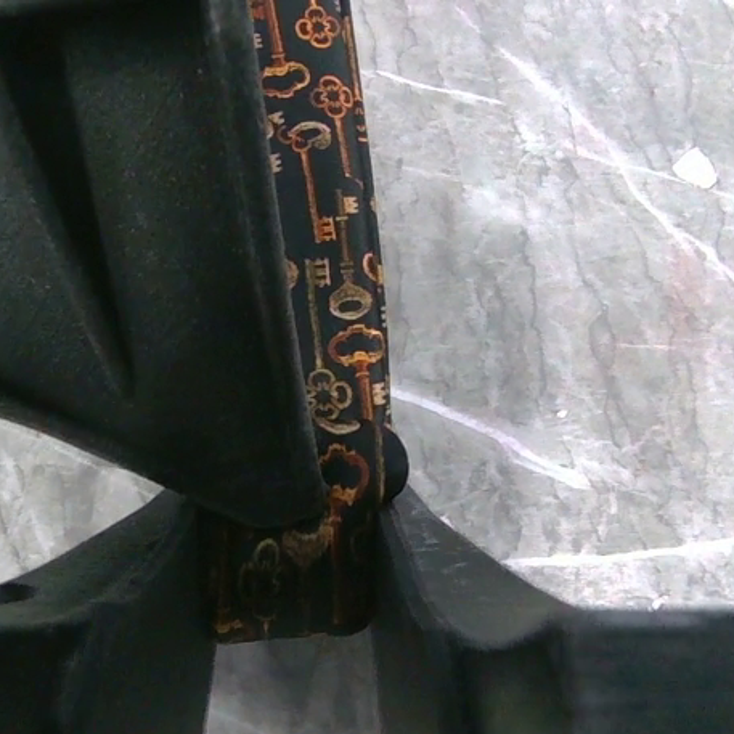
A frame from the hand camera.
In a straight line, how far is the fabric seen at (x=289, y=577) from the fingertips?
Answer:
3.3 centimeters
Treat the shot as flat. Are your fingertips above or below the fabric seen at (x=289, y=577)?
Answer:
above
